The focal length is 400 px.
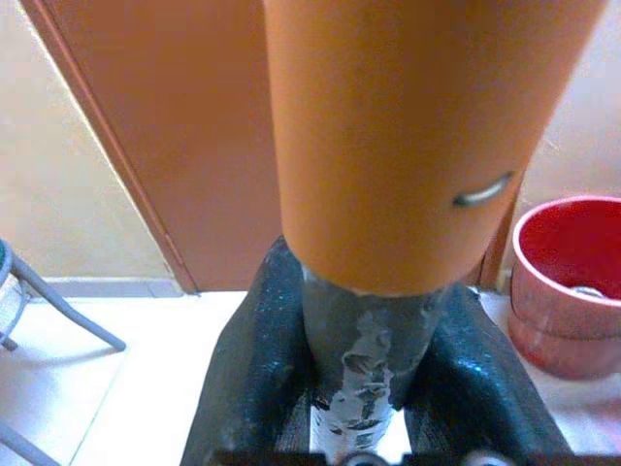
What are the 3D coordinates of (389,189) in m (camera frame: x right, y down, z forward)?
(0.009, -0.005, 0.047)

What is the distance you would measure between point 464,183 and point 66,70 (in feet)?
2.84

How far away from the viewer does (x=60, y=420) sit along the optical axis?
880 millimetres

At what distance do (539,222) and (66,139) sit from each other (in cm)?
97.8

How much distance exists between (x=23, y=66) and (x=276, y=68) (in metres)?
0.91

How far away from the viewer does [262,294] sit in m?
0.07

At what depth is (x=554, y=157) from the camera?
726 mm

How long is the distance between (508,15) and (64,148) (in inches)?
38.74

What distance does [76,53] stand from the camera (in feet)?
2.26

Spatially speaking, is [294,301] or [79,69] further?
[79,69]

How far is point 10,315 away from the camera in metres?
0.78

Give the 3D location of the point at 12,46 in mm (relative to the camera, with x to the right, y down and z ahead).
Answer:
(-544, -337, 694)

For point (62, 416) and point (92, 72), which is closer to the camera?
point (92, 72)

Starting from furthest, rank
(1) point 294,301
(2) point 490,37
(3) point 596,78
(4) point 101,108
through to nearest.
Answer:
(4) point 101,108 → (3) point 596,78 → (1) point 294,301 → (2) point 490,37

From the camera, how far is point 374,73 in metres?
0.04

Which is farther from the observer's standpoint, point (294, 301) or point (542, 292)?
point (542, 292)

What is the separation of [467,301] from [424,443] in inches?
0.97

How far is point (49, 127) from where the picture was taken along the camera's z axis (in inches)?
31.48

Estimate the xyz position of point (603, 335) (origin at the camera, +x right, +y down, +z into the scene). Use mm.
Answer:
(478, 168, 659)

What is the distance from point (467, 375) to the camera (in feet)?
0.19

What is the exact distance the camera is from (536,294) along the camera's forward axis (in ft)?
2.27

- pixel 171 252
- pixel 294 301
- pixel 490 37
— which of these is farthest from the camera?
pixel 171 252
